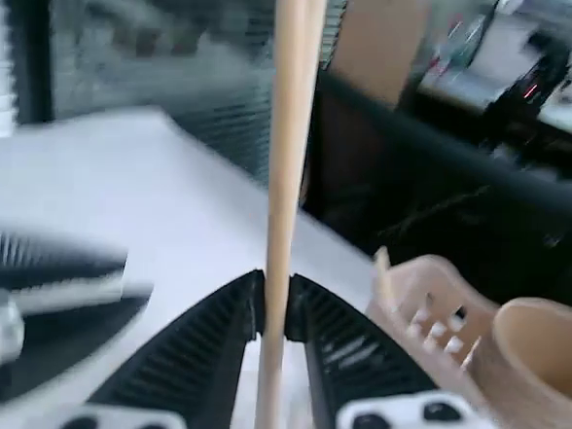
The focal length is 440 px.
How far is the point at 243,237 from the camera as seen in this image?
54.5 centimetres

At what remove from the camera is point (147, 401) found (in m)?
0.081

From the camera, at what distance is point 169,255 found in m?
0.488

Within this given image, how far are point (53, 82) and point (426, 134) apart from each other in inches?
21.94

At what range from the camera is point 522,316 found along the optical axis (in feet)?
0.821

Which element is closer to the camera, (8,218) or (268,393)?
(268,393)

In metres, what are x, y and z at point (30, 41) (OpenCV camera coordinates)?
(-0.354, -0.241, 0.623)

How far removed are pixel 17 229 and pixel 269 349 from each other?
0.438 meters

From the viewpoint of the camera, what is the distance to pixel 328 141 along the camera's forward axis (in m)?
0.679

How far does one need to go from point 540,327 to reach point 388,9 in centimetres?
107.0

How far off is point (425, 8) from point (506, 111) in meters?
0.369

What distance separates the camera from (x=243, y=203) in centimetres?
61.0

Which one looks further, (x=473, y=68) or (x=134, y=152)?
(x=473, y=68)

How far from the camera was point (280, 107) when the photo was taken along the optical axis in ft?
0.350

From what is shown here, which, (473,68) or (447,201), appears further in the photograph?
(473,68)

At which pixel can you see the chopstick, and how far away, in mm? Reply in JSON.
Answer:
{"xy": [292, 127], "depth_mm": 108}

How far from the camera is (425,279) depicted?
32.1 cm

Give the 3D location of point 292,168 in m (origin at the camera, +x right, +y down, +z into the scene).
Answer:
(0.002, -0.012, 0.113)
